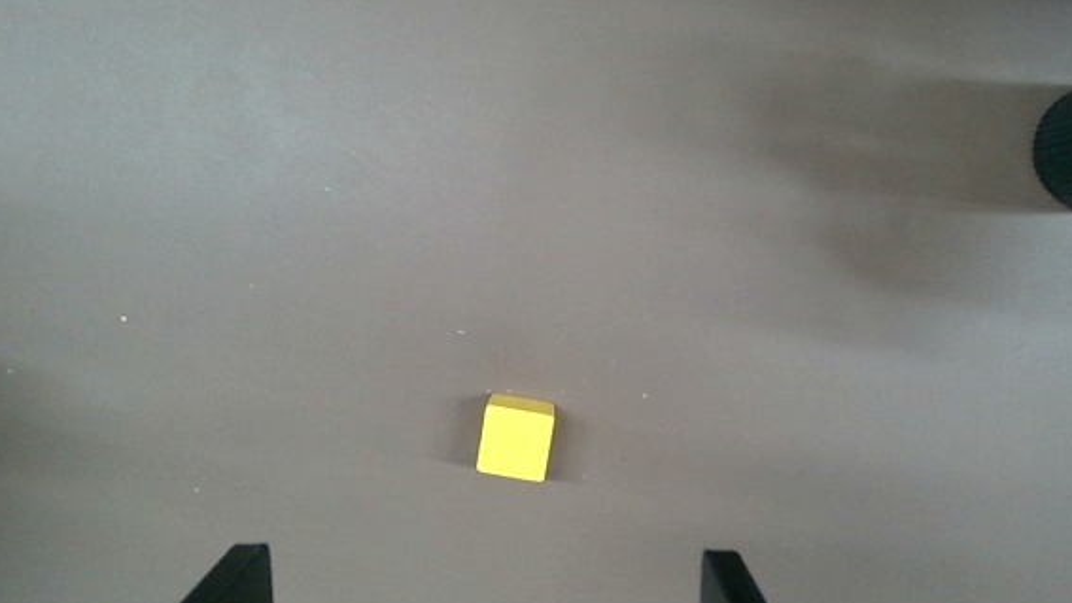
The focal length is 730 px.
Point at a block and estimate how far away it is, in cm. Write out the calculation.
Position in the image: (518, 426)
Endpoints: (510, 478), (522, 397)
Size in the image = √((522 - 510)² + (478 - 397)²) = 82 px
Real size ≈ 5.8 cm
Depth = focal length · real size / size in the image = 730 · 5.8 / 82 = 51.6 cm
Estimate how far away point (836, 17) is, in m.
0.55
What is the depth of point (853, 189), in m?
0.56
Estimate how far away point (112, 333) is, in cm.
57.1
